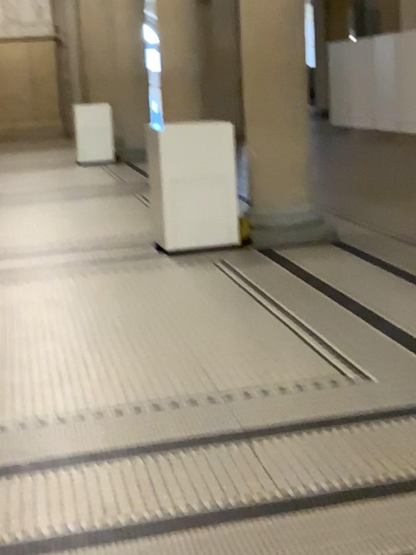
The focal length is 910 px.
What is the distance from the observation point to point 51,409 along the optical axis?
157 inches

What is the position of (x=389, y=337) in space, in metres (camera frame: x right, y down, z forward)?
(0.90, 0.29, 4.52)

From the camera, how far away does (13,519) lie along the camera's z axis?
3006 millimetres

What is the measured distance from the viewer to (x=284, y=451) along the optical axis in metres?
3.38

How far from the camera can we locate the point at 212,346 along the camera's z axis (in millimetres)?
4602

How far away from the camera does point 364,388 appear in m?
3.95

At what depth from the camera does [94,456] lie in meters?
3.46

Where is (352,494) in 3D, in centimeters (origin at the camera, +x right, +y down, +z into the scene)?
(47, 70, 303)

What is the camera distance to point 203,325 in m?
4.92

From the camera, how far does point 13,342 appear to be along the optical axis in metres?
4.83

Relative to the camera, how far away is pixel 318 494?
3.04 m
